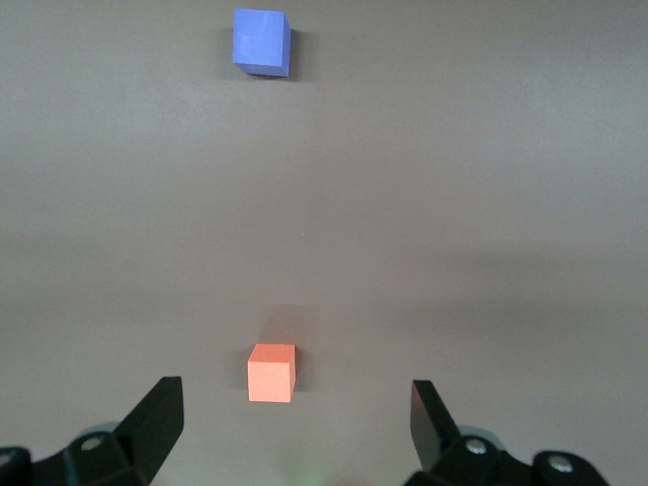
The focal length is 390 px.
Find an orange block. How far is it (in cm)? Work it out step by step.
Location: (270, 363)
Edges: (271, 344), (271, 401)
Apparent size = 401 - 344 = 57 px
Physical size ~ 8.2 cm
Depth = focal length * physical size / apparent size = 390 * 8.2 / 57 = 56.1 cm
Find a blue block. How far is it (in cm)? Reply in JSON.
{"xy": [261, 30], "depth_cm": 46.1}
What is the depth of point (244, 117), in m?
0.540
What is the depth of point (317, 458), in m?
0.654
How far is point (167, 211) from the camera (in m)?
0.571
